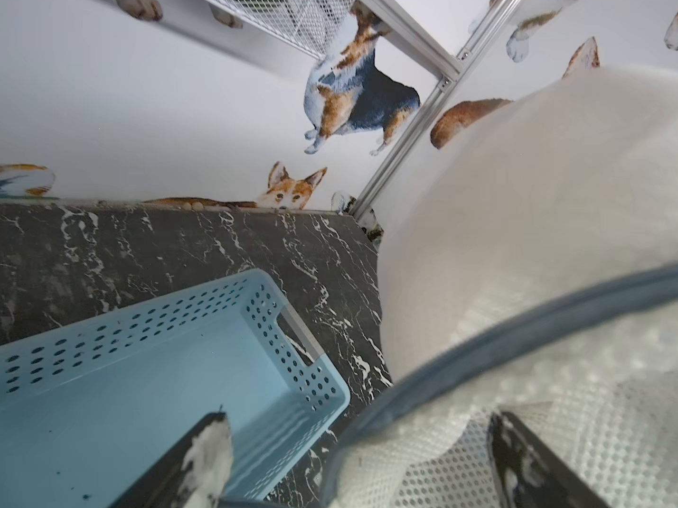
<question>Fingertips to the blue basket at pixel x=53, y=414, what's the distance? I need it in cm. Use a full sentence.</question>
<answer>From the end effector fingertips to the blue basket at pixel x=53, y=414 it is 35.4 cm.</answer>
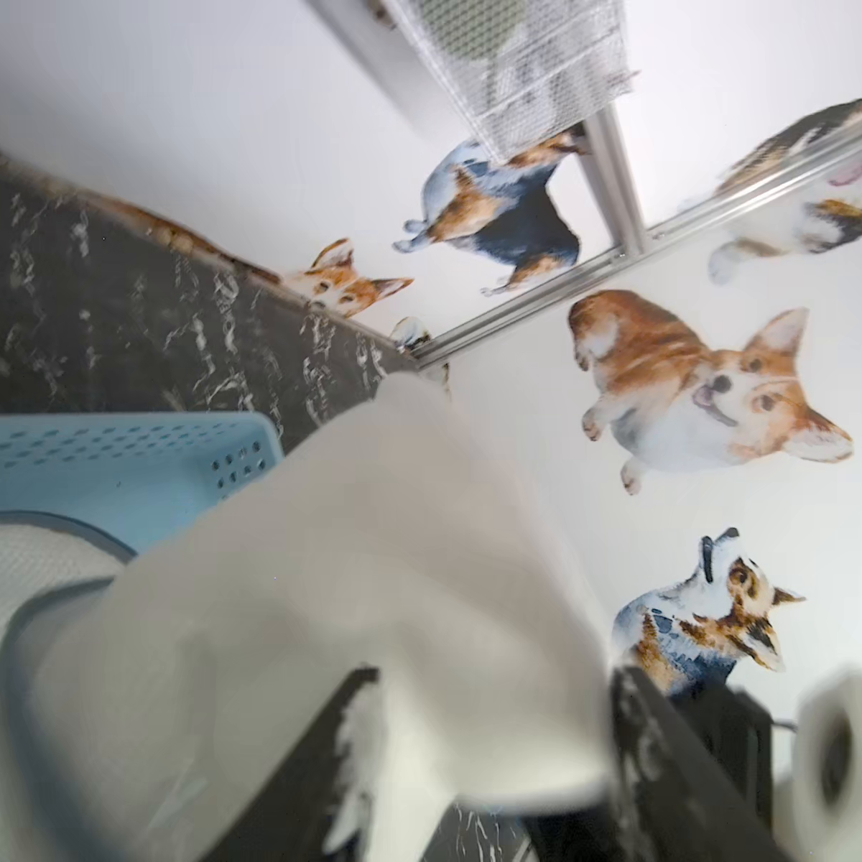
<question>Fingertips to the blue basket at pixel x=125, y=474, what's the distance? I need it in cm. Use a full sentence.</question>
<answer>From the end effector fingertips to the blue basket at pixel x=125, y=474 it is 38.6 cm.</answer>
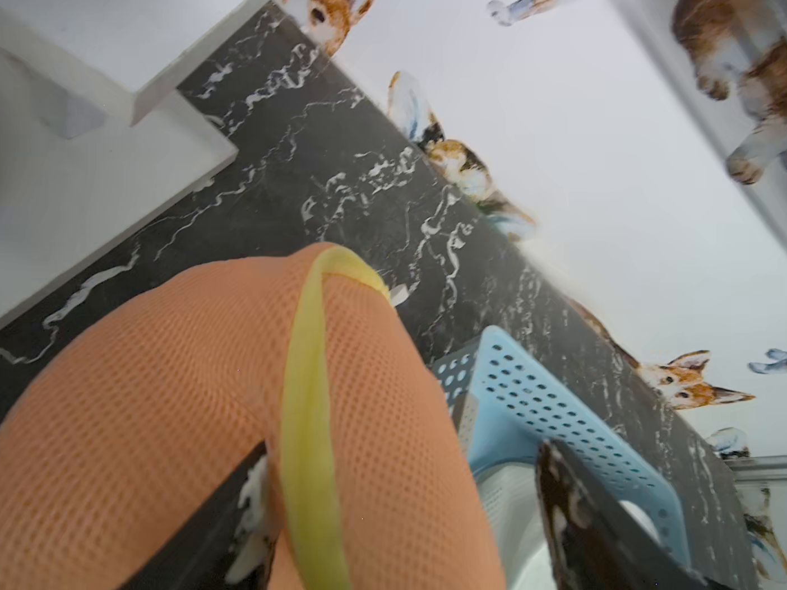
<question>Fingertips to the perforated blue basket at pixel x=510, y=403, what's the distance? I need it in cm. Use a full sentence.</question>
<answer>From the end effector fingertips to the perforated blue basket at pixel x=510, y=403 it is 28.6 cm.</answer>
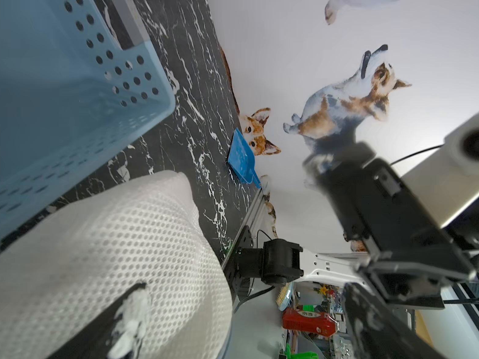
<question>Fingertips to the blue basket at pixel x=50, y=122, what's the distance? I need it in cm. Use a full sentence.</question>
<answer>From the end effector fingertips to the blue basket at pixel x=50, y=122 it is 22.8 cm.</answer>
